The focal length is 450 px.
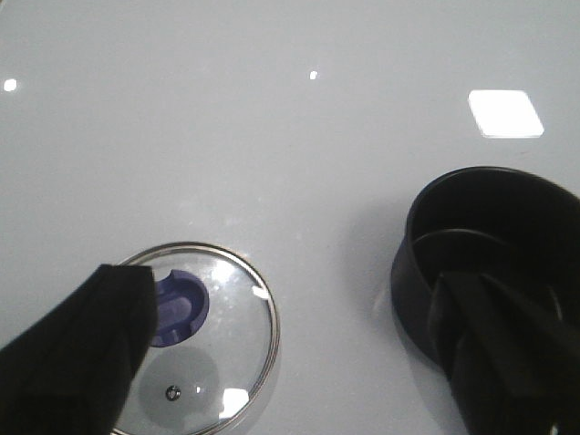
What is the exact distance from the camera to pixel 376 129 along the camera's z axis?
0.544 meters

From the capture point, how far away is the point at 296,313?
0.400 metres

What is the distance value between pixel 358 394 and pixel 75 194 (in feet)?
1.092

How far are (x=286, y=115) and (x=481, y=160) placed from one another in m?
0.235

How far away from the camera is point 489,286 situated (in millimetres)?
107

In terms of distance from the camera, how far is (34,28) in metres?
0.626

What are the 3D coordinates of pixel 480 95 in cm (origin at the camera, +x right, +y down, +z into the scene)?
(25.2, -16.2, 59.4)

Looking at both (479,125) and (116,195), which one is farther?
(479,125)

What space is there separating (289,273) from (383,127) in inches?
9.26

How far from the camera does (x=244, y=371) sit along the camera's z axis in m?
0.369

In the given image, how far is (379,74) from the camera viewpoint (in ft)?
1.995

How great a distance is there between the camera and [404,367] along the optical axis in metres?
0.377

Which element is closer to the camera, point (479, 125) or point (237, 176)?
point (237, 176)

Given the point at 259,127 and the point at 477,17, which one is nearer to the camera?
the point at 259,127

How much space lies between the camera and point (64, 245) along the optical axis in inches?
16.80

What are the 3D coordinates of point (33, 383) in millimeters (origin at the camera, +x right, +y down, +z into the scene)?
(-43, 28, 78)

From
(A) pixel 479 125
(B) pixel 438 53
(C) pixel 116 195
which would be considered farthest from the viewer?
(B) pixel 438 53

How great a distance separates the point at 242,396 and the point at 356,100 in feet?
1.248

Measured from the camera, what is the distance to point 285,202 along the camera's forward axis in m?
0.470

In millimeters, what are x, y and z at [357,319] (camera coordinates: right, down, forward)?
(60, 89, 399)

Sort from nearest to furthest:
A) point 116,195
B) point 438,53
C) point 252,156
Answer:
point 116,195 < point 252,156 < point 438,53

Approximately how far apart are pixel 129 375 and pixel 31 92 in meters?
0.561

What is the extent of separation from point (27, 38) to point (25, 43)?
1.0 centimetres
